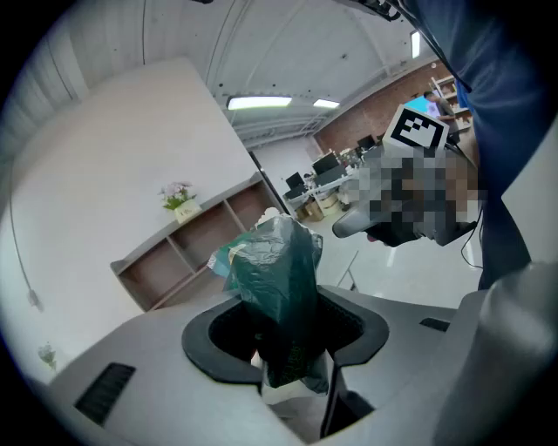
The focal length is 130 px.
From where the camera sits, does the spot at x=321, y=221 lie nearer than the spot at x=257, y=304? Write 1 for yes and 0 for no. 0
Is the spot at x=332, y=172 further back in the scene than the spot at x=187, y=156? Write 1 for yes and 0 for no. 1
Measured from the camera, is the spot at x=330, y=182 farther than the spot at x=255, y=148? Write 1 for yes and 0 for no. 0
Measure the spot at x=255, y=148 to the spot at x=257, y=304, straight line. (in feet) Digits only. 12.9
